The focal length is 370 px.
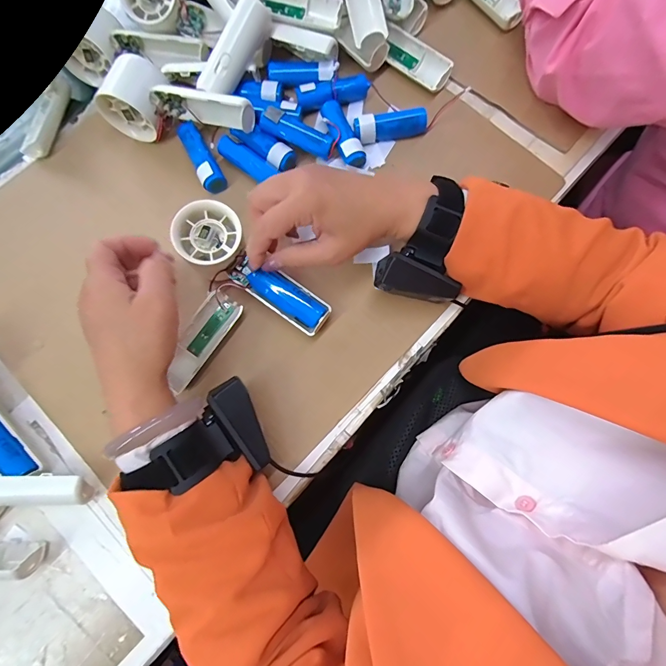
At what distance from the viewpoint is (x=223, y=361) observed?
34.5cm

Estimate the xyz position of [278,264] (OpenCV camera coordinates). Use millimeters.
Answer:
(-45, -57, 311)

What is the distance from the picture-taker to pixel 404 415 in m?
0.430

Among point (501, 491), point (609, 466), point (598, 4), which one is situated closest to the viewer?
point (609, 466)

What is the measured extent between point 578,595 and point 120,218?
0.446 m

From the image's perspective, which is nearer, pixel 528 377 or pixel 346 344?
pixel 528 377

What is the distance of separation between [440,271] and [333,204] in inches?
4.24

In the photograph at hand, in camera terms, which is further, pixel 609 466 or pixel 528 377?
pixel 528 377

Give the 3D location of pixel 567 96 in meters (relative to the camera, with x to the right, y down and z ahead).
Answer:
(0.218, -0.220, 0.346)

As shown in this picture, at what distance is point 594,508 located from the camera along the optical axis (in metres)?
0.205

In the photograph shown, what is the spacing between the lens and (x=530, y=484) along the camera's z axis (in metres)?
0.239

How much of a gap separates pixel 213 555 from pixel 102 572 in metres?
0.148

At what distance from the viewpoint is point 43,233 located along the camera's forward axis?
371mm

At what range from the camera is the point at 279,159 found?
36.3 centimetres

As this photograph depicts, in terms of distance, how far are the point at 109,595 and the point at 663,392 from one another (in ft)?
1.352

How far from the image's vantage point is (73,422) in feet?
1.097

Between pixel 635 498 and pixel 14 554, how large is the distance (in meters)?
0.448

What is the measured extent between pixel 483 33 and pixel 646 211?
26.4 cm

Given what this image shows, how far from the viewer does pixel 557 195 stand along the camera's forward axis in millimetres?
375

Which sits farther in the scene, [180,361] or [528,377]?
[180,361]

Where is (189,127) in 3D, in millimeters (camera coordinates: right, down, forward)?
(-142, -203, 370)

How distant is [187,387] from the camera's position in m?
0.336

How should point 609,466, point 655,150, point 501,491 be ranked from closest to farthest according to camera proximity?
point 609,466 → point 501,491 → point 655,150
